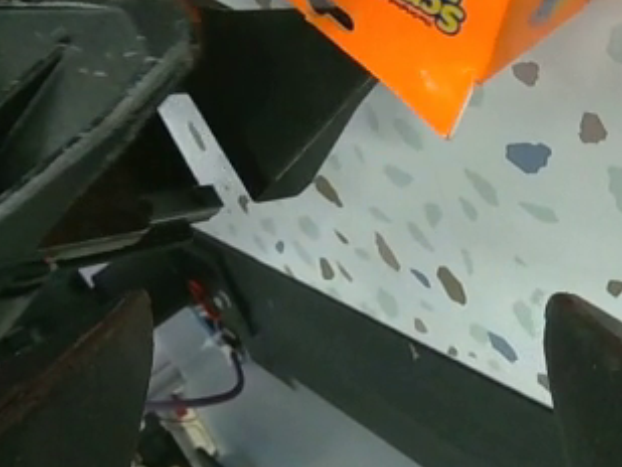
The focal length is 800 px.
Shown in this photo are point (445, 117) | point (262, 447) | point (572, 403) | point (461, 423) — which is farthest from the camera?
point (262, 447)

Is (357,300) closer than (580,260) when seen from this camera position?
No

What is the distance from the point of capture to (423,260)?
13.02 inches

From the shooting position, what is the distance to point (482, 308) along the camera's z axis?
1.035ft

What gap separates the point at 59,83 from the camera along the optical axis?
6.82 inches

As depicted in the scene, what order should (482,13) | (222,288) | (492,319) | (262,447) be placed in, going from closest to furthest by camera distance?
1. (482,13)
2. (492,319)
3. (222,288)
4. (262,447)

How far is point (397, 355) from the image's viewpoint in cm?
40.6

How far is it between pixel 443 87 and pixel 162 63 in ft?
0.216

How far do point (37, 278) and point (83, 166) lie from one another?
114 mm

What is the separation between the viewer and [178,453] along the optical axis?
172.1cm

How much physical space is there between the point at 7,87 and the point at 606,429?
14.8cm

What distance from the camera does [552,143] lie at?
22.7 cm

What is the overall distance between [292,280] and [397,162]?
184 millimetres

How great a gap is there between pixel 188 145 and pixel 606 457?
0.404m

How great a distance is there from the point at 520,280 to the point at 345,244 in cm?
11.9

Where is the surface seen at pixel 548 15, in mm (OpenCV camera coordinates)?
(53, -49, 172)

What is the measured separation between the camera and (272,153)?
23.8 centimetres

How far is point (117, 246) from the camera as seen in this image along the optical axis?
0.227 meters

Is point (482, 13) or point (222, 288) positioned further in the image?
point (222, 288)

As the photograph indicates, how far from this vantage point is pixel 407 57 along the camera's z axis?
186mm

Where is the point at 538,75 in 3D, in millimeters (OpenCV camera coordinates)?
(63, -44, 216)

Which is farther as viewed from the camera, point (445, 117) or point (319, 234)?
point (319, 234)

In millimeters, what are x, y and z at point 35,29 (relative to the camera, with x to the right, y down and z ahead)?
(-60, -45, 176)
